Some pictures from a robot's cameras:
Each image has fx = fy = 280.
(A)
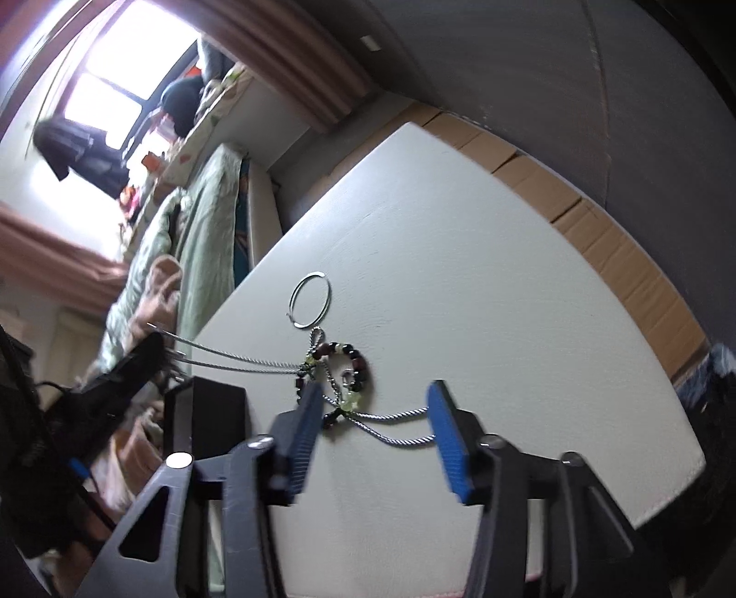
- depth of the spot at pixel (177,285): 548 millimeters
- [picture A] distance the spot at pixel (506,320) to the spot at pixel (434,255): 65 millimeters
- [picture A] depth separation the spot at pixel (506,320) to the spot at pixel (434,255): 40 millimeters
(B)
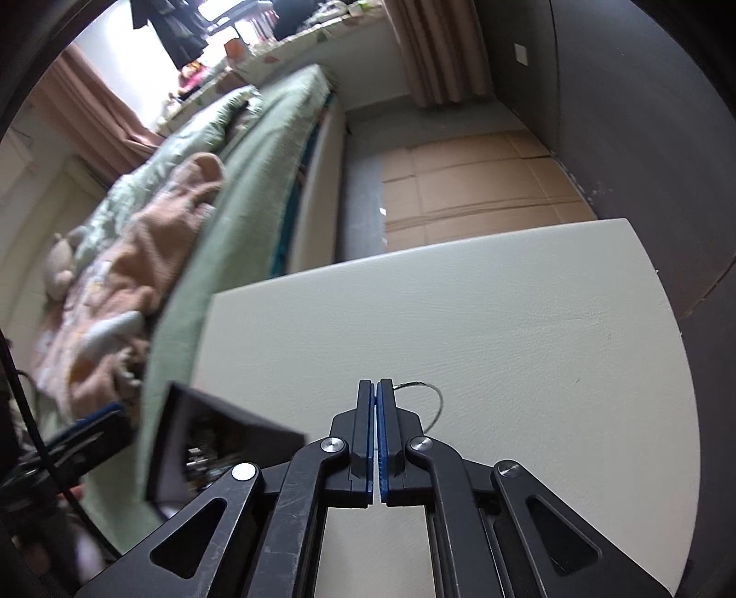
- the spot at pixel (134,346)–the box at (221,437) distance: 232 millimeters
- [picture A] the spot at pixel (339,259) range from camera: 234 millimeters
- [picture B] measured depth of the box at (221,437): 187 millimeters
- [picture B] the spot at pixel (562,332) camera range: 162 millimeters
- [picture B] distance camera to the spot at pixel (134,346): 284 millimeters
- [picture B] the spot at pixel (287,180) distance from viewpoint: 552 millimeters
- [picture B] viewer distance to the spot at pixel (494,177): 824 millimeters
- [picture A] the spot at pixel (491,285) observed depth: 148 millimeters
